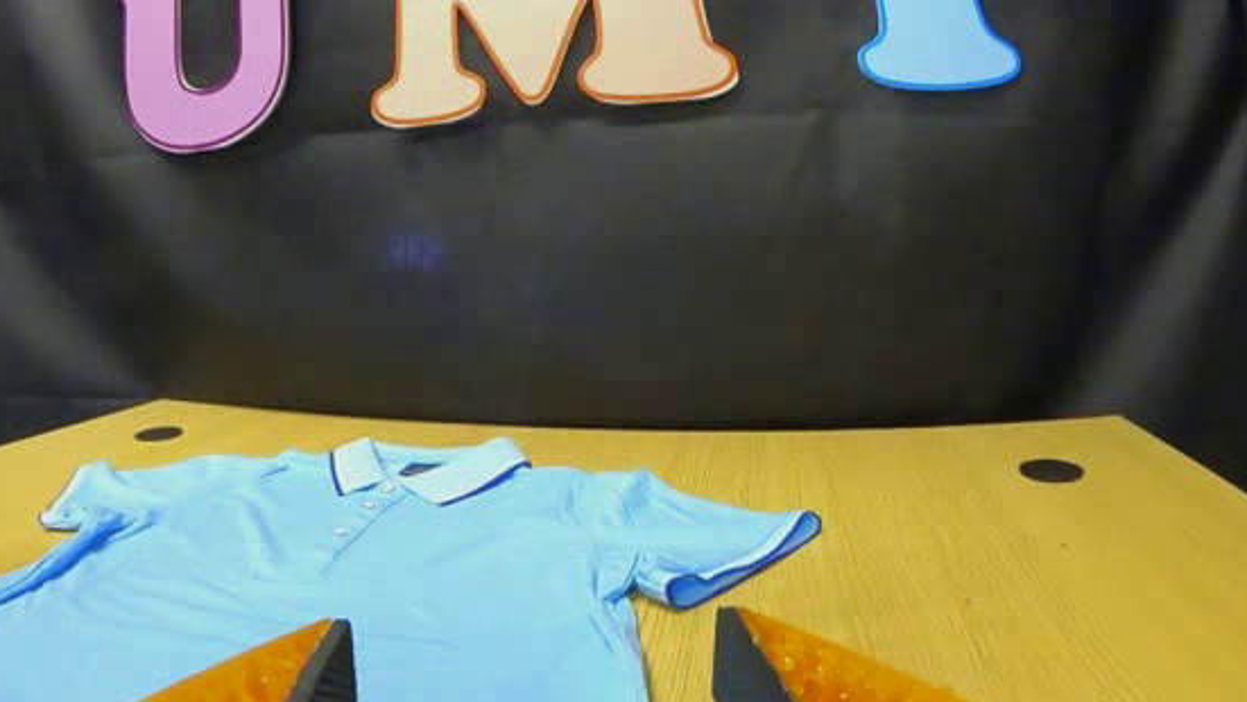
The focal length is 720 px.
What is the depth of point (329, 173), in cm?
72.5
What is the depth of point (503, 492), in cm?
52.0
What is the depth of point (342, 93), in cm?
70.8
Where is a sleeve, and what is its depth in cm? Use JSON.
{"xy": [686, 542], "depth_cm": 41.7}
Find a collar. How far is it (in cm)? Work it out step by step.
Position in the image: (487, 463)
Endpoints: (331, 471), (510, 471)
Apparent span = 510 - 331 = 179 px
Real span ≈ 14.7 cm
Distance from the camera = focal length × real span / apparent span = 720 × 14.7 / 179 = 59.1 cm
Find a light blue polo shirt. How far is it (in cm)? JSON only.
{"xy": [476, 553], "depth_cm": 41.7}
